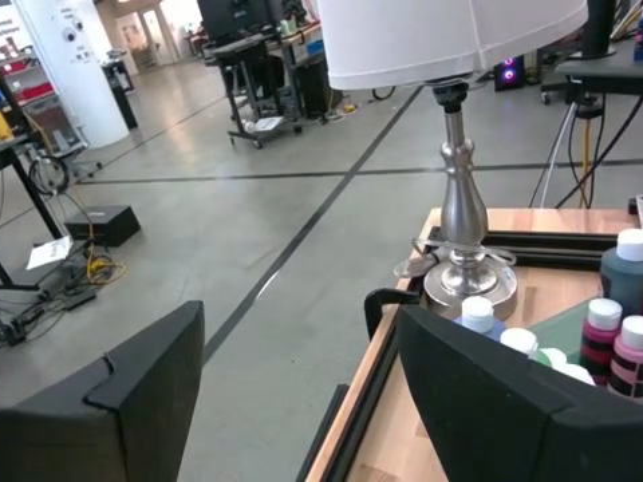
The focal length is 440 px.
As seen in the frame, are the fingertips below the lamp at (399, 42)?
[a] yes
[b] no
[a]
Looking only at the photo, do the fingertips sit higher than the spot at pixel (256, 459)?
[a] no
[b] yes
[b]
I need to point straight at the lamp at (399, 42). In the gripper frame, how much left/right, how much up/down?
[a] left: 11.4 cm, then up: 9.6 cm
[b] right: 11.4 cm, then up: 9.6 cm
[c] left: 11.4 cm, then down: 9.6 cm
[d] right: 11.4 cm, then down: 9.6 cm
[b]
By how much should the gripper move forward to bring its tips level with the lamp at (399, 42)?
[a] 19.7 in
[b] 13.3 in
[b]
